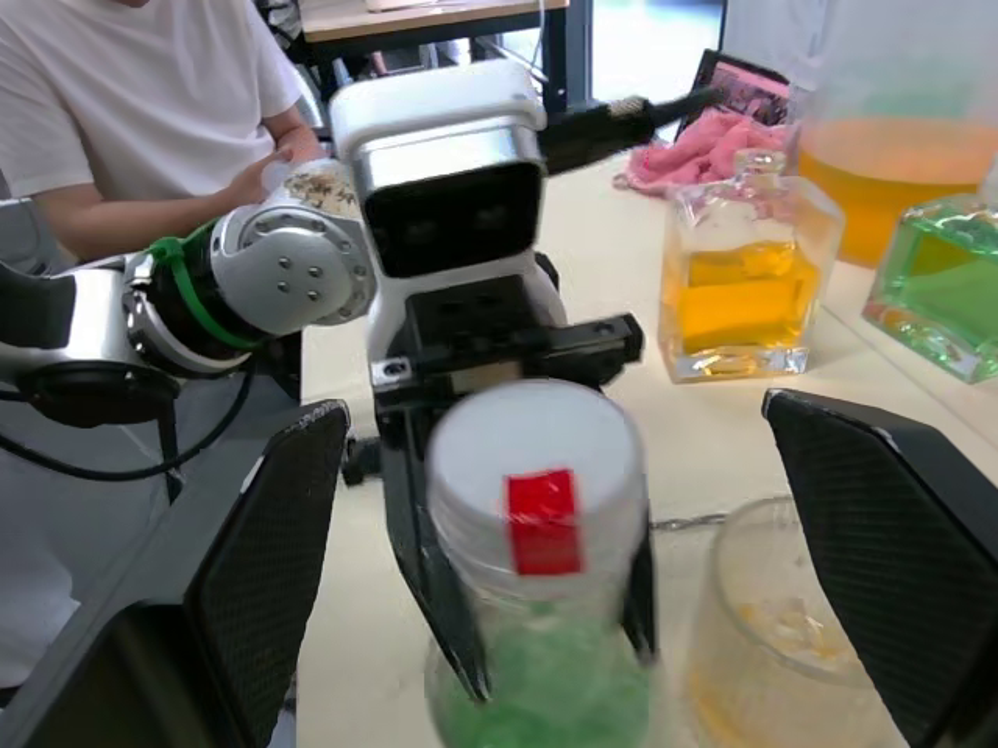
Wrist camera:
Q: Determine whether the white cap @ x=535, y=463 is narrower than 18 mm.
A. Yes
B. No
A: B
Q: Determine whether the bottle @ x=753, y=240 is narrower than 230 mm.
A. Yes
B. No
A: A
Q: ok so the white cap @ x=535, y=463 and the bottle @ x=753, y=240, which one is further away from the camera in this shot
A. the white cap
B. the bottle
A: B
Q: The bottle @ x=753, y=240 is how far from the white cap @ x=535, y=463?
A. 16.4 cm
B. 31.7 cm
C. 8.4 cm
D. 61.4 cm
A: B
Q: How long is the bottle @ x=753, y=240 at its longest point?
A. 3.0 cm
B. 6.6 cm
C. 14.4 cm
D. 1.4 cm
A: C
